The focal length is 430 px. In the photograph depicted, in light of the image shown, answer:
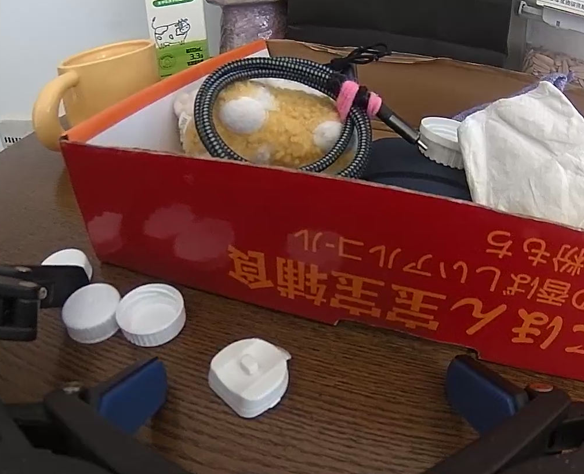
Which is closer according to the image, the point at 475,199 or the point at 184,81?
the point at 475,199

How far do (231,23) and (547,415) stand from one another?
55.0cm

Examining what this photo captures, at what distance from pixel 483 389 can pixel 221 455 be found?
0.085m

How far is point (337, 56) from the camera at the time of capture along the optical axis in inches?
12.80

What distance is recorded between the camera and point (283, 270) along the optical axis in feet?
0.533

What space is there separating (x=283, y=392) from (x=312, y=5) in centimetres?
44.8

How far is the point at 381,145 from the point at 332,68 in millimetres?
53

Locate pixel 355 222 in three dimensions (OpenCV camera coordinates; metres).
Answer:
(0.020, -0.005, 0.137)

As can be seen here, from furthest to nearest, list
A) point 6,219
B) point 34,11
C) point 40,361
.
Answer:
point 34,11
point 6,219
point 40,361

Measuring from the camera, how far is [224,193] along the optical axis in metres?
0.151

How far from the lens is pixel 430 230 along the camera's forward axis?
5.03 inches

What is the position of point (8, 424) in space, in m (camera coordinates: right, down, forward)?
(-0.054, 0.035, 0.063)

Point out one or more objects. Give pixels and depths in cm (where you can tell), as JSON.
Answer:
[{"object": "squarish white cap", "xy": [250, 375], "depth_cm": 14.4}, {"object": "red cardboard box", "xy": [366, 265], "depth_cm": 14.6}, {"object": "coiled braided cable", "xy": [283, 119]}, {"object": "upturned white cap", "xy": [151, 313], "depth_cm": 17.0}, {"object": "crumpled white cloth", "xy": [545, 154], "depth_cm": 16.5}, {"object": "closed white cap", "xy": [90, 307], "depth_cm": 17.4}]

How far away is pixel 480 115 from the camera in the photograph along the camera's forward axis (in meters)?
0.193

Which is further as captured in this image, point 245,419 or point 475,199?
point 475,199

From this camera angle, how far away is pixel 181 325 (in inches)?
6.80

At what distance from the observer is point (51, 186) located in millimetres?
294

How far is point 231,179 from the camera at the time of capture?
145 millimetres
